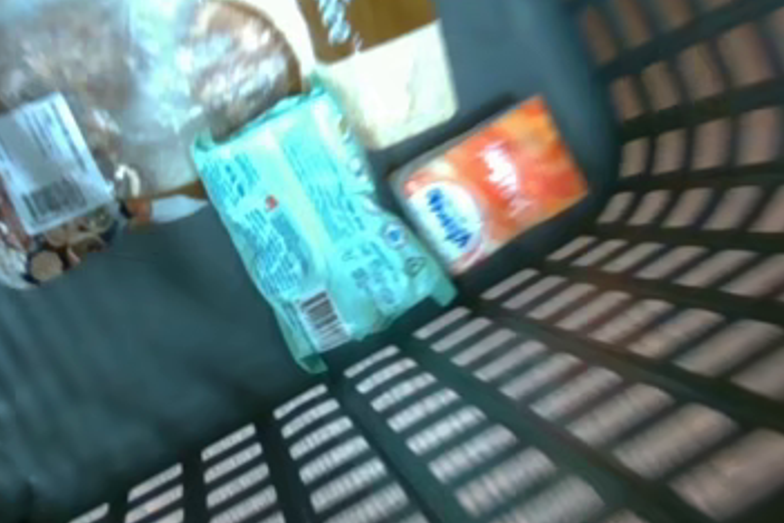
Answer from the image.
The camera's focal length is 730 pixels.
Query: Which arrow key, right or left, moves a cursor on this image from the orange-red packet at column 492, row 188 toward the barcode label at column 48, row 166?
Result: left
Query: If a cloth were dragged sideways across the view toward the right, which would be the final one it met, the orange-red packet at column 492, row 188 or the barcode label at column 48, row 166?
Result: the orange-red packet
